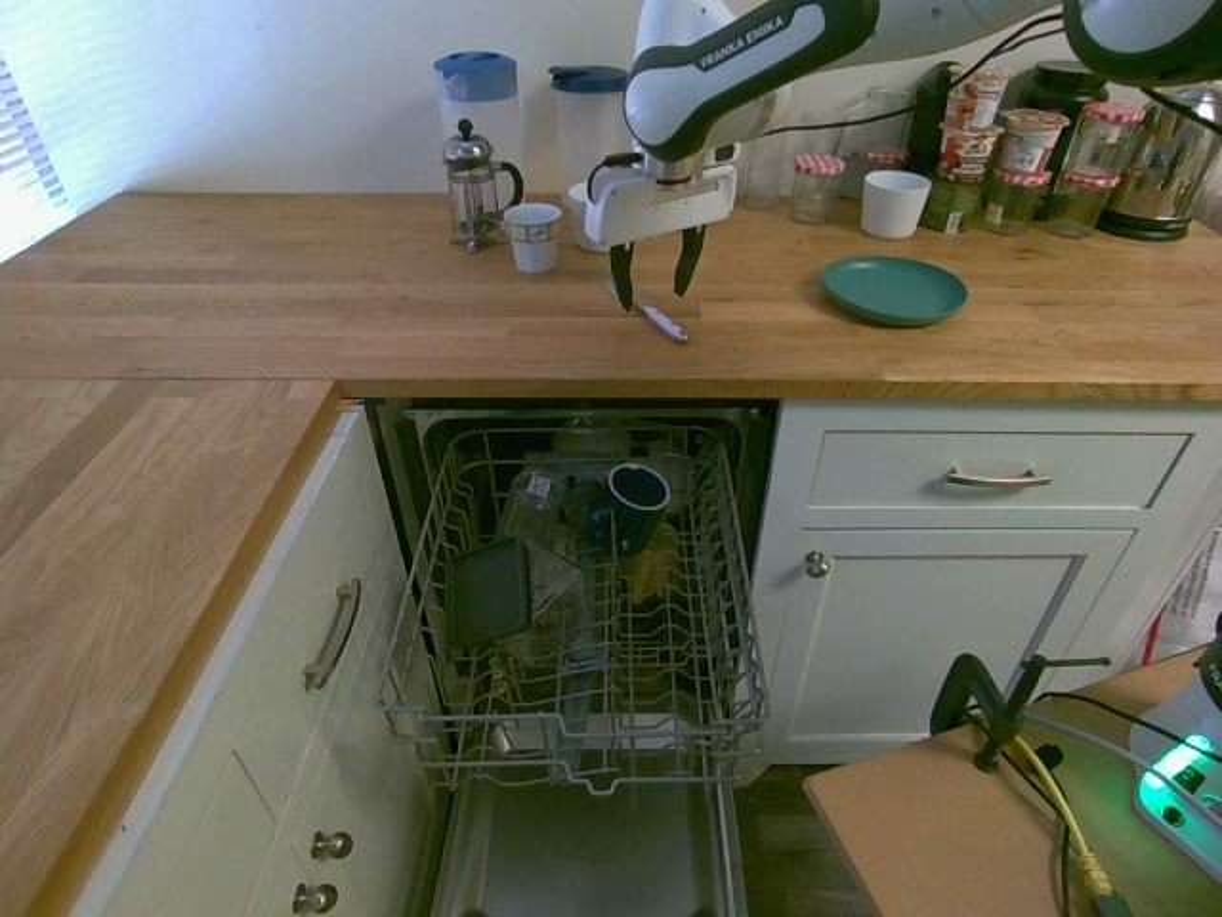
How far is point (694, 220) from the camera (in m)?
0.922
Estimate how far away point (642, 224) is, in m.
0.884
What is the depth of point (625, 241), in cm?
89.4
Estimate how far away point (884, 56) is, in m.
0.590
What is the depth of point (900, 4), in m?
0.552
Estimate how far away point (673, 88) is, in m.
0.668
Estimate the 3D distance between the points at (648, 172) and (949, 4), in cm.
36.3
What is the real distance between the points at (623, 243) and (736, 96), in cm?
27.5
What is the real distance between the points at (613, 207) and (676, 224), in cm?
9.8
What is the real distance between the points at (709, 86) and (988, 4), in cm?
21.5
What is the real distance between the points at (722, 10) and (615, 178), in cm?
19.0
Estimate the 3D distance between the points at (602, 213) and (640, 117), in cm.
15.7
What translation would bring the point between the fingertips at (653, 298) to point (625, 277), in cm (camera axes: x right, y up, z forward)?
-3.8, 1.3, -6.0
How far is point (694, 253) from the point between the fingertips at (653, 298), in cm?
7.6
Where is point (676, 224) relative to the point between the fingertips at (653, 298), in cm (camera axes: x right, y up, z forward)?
2.3, 7.3, -7.5
